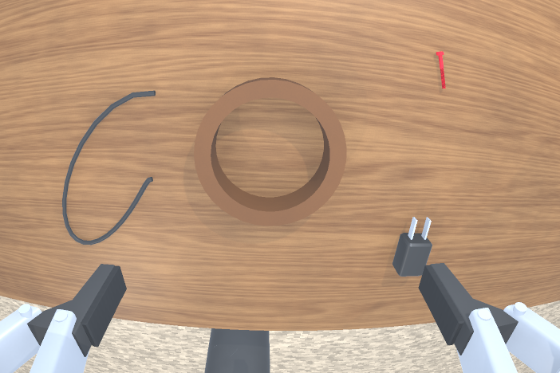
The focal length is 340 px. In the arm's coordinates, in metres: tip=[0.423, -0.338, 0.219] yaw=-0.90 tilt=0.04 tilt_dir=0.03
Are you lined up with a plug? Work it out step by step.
Plug: pixel (412, 251)
Spot straight below the gripper: (268, 160)
Offset right in the picture ≈ 0.112 m
Offset up in the picture ≈ -0.067 m
Picture right, in the arm's axes = (cos(yaw), sin(yaw)) = (cos(-0.90), sin(-0.90)) = (0.622, -0.783)
Picture up, in the arm's axes = (-sin(yaw), cos(yaw)) = (0.783, 0.622)
Move = offset right * picture right + offset up * picture up = 0.112 * (0.622, -0.783) + (-0.067) * (0.783, 0.622) = (0.017, -0.129) m
Target = tip + move = (0.423, -0.338) + (0.017, -0.129) = (0.440, -0.467) m
Length of the move = sqrt(0.017^2 + (-0.129)^2) = 0.130 m
Lined up (within 0.02 m)? 0.130 >= 0.02, so no
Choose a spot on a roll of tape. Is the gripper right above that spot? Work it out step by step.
Roll of tape: pixel (270, 206)
Spot straight below the gripper: (268, 160)
Offset right in the picture ≈ 0.001 m
Offset up in the picture ≈ -0.028 m
Picture right, in the arm's axes = (cos(yaw), sin(yaw)) = (cos(-0.90), sin(-0.90)) = (0.622, -0.783)
Picture up, in the arm's axes = (-sin(yaw), cos(yaw)) = (0.783, 0.622)
Move = offset right * picture right + offset up * picture up = 0.001 * (0.622, -0.783) + (-0.028) * (0.783, 0.622) = (-0.021, -0.018) m
Target = tip + move = (0.423, -0.338) + (-0.021, -0.018) = (0.402, -0.356) m
Length of the move = sqrt((-0.021)^2 + (-0.018)^2) = 0.028 m
Lined up (within 0.02 m)? 0.028 >= 0.02, so no
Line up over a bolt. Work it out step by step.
Bolt: pixel (441, 68)
Spot straight below the gripper: (268, 160)
Offset right in the picture ≈ 0.123 m
Offset up in the picture ≈ 0.072 m
Picture right, in the arm's axes = (cos(yaw), sin(yaw)) = (cos(-0.90), sin(-0.90)) = (0.622, -0.783)
Picture up, in the arm's axes = (-sin(yaw), cos(yaw)) = (0.783, 0.622)
Move = offset right * picture right + offset up * picture up = 0.123 * (0.622, -0.783) + 0.072 * (0.783, 0.622) = (0.133, -0.052) m
Target = tip + move = (0.423, -0.338) + (0.133, -0.052) = (0.556, -0.390) m
Length of the move = sqrt(0.133^2 + (-0.052)^2) = 0.143 m
Lined up to begin with (within 0.02 m)? 0.143 >= 0.02, so no
